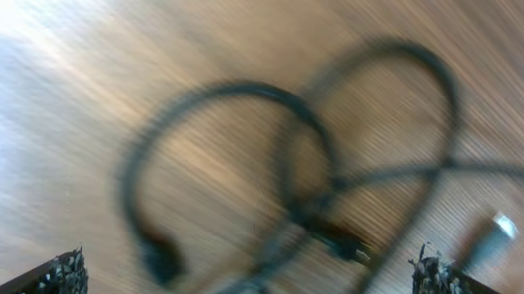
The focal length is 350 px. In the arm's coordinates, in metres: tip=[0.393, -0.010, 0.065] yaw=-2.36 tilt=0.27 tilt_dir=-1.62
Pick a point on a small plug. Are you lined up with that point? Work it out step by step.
Small plug: at (164, 263)
Spot straight below the gripper: (220, 178)
Gap right in the picture ≈ -0.029 m
Gap up in the picture ≈ -0.045 m
Picture right, in the arm's axes = (cos(yaw), sin(yaw)) = (cos(-2.36), sin(-2.36)) = (-0.710, -0.704)
Picture up, in the arm's axes = (-sin(yaw), cos(yaw)) = (0.704, -0.710)
Move = gap right * picture right + gap up * picture up = -0.029 * (-0.710, -0.704) + (-0.045) * (0.704, -0.710) = (-0.011, 0.052) m
New position = tip + move = (0.393, -0.010) + (-0.011, 0.052) = (0.382, 0.042) m
Distance to move = sqrt((-0.011)^2 + 0.052^2) = 0.053 m
Lined up (within 0.02 m)? 0.053 >= 0.02, so no
